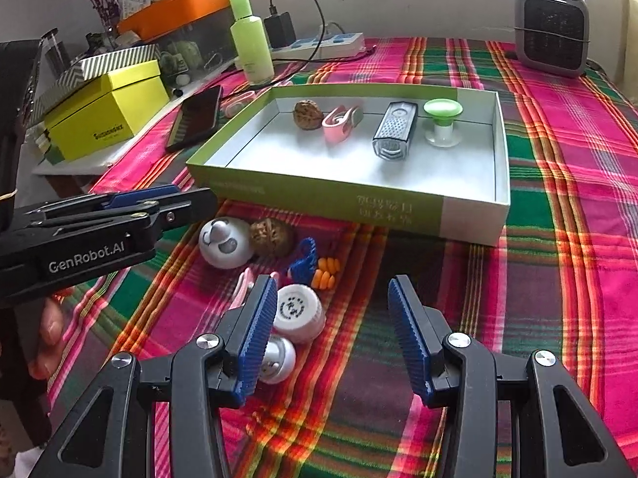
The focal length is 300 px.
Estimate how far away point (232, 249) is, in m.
0.183
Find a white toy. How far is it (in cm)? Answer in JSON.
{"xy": [224, 238], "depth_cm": 18.5}
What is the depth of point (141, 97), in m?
0.447
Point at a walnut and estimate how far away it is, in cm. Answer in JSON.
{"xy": [308, 117], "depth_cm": 27.9}
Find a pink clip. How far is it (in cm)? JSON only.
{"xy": [341, 121], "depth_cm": 26.2}
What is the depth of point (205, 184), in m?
0.239
